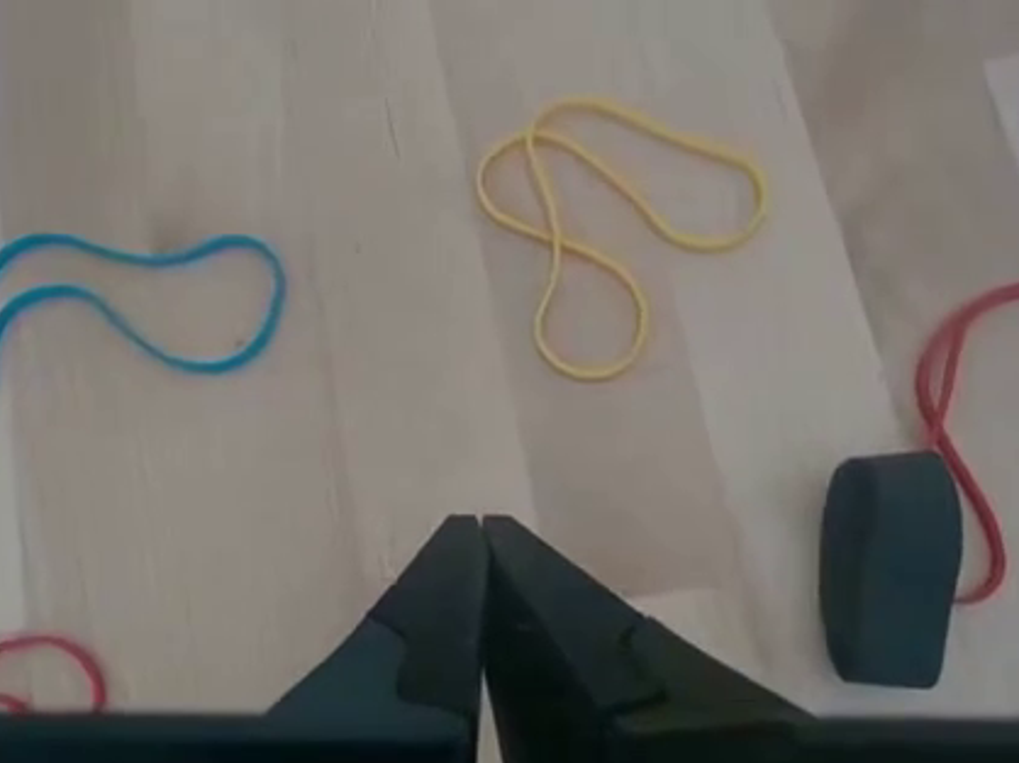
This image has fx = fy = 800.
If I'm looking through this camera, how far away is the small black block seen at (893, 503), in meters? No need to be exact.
0.17 m
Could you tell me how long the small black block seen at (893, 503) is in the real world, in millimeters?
50 mm
